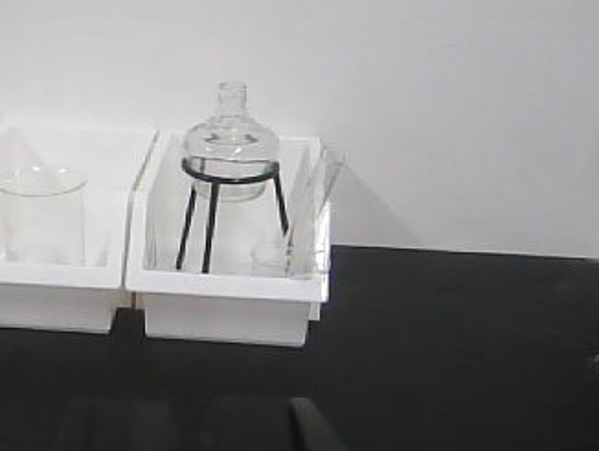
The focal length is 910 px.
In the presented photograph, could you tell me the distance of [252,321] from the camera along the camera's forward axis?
70.3 cm

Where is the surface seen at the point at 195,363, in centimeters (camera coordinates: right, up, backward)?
(-7.8, -10.5, -68.4)

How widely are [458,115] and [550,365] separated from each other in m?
0.26

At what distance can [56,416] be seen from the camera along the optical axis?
604mm

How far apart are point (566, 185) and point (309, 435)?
0.83 m

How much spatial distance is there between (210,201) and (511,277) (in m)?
0.32

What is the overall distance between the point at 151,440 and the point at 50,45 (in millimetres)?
783

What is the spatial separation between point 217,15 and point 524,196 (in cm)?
33.9

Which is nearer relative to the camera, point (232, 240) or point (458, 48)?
point (232, 240)

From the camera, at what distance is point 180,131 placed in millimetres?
868

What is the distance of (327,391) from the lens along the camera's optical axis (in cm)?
66.5

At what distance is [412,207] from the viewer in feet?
2.97

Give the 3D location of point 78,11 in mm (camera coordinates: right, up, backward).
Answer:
(-203, 196, -818)

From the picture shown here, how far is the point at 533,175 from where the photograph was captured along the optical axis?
896 mm

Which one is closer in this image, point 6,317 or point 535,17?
point 6,317

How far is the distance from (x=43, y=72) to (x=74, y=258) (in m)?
0.19

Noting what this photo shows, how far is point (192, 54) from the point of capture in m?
0.84

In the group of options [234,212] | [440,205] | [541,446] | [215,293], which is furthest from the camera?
[440,205]

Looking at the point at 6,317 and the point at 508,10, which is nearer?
the point at 6,317

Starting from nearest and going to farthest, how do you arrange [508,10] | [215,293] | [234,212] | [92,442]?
1. [92,442]
2. [215,293]
3. [234,212]
4. [508,10]

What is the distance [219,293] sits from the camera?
2.215 feet

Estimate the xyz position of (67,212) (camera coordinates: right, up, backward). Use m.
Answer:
(-0.191, 0.011, -0.733)

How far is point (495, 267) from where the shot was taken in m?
0.89
